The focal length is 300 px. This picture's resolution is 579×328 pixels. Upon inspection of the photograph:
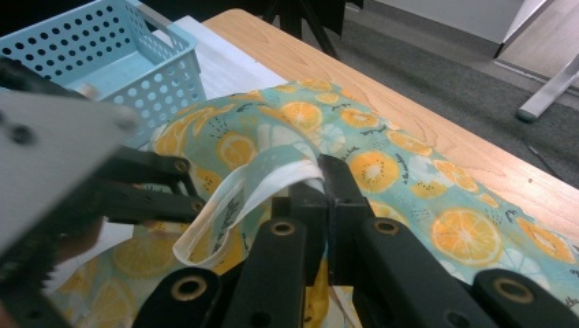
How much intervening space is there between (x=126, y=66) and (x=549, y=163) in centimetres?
129.8

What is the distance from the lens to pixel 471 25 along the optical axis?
1.35 m

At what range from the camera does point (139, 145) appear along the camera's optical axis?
341 millimetres

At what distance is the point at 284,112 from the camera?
350 millimetres

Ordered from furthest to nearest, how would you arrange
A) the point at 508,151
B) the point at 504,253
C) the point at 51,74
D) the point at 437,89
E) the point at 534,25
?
the point at 534,25 > the point at 437,89 > the point at 508,151 > the point at 51,74 > the point at 504,253

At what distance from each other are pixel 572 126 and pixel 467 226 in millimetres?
1256

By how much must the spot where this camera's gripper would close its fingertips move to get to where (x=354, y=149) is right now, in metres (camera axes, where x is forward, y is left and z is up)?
(0.207, -0.061, 0.021)

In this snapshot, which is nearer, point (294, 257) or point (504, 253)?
point (294, 257)

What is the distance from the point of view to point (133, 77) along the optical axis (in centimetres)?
42.6

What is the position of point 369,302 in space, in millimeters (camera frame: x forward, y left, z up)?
(68, -18, -32)

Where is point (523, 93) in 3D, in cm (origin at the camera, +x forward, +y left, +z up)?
(122.1, -97.3, 29.0)

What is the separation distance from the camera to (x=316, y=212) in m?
0.08

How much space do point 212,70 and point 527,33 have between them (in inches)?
67.34

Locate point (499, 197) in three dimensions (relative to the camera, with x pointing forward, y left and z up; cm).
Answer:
(29.2, -20.9, -3.4)

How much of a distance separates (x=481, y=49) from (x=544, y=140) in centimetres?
52.9

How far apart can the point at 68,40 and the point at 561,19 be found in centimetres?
205.9

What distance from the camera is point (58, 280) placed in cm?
25.6

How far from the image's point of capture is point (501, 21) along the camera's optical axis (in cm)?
126.5

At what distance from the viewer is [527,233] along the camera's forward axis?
25.4cm

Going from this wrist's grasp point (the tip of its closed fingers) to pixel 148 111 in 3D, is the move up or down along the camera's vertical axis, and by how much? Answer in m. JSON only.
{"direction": "up", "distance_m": 0.063}

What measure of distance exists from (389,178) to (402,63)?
127.2cm

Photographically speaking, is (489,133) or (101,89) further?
(489,133)

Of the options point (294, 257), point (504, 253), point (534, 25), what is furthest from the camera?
point (534, 25)

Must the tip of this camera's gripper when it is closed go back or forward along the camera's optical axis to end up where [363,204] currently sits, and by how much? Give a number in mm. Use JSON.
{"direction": "back", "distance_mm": 34}

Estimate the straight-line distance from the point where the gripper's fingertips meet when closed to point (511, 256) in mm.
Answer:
228

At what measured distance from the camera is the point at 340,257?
7.9 cm

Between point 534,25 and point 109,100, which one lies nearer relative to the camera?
point 109,100
